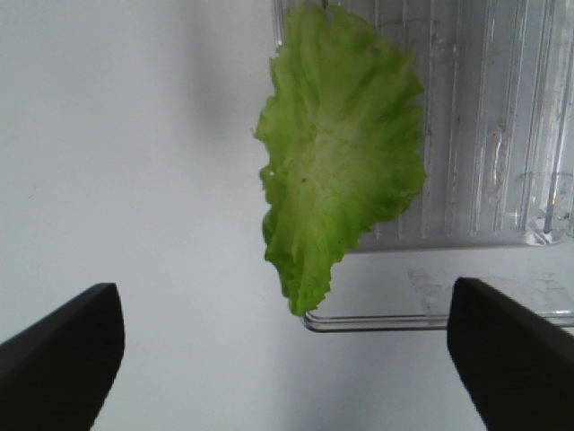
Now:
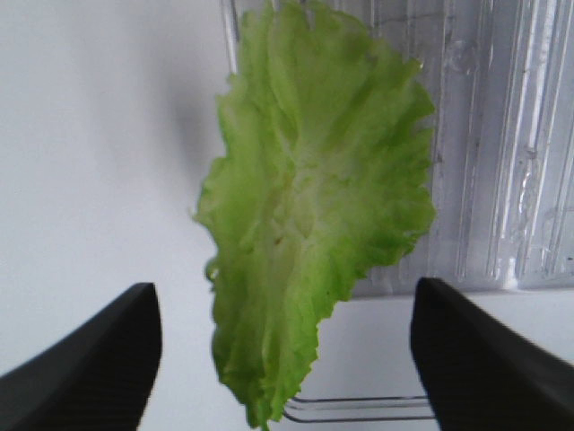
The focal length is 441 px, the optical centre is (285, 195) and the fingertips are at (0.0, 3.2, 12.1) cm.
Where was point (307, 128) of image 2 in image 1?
[325, 101]
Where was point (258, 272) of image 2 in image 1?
[292, 190]
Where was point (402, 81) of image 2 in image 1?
[399, 68]
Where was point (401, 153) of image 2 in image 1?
[398, 125]
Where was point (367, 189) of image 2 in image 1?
[371, 154]
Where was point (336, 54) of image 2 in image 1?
[349, 45]
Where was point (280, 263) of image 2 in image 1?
[304, 198]
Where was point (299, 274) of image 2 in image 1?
[317, 215]
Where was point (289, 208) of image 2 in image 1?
[311, 160]
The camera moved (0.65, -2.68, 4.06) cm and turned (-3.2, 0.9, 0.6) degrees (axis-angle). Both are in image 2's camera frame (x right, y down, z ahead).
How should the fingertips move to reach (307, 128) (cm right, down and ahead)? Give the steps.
In image 1: (325, 101)
Lens distortion: small
Without the rotation = (325, 101) rotated by (3.2, -0.9, -0.6) degrees = (317, 75)
Disparity in y = 75 - 128 = -53 px
Pixels from centre = 75 - 195 = -120 px
Depth = (focal length * move down - pixels from centre * move ahead) / disparity = (441 * (-2.68) - (-120) * 4.06) / (-53) = (-1181.88 - (-487.2)) / (-53) = -694.68 / (-53) = 13.1 cm
Right of the camera = (x - centre x) * depth / focal length = (307 - 285) * 13.1 / 441 = 0.7 cm
Down from the camera = (y - centre y) * depth / focal length = (128 - 195) * 13.1 / 441 = -2.0 cm
Offset = (right, down, depth) - fingertips = (0.7, -2.0, 13.1) - (0.0, 3.2, 12.1) = (0.7, -5.2, 1.0) cm
Between the fingers? no
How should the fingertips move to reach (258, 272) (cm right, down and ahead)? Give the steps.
In image 1: (292, 190)
Lens distortion: small
Without the rotation = (292, 190) rotated by (3.2, -0.9, -0.6) degrees = (285, 165)
Disparity in y = 165 - 272 = -107 px
Pixels from centre = 165 - 195 = -30 px
Depth = (focal length * move down - pixels from centre * move ahead) / disparity = (441 * (-2.68) - (-30) * 4.06) / (-107) = (-1181.88 - (-121.8)) / (-107) = -1060.08 / (-107) = 9.9 cm
Right of the camera = (x - centre x) * depth / focal length = (258 - 285) * 9.9 / 441 = -0.6 cm
Down from the camera = (y - centre y) * depth / focal length = (272 - 195) * 9.9 / 441 = 1.7 cm
Offset = (right, down, depth) - fingertips = (-0.6, 1.7, 9.9) - (0.0, 3.2, 12.1) = (-0.6, -1.5, -2.2) cm
Between the fingers? no
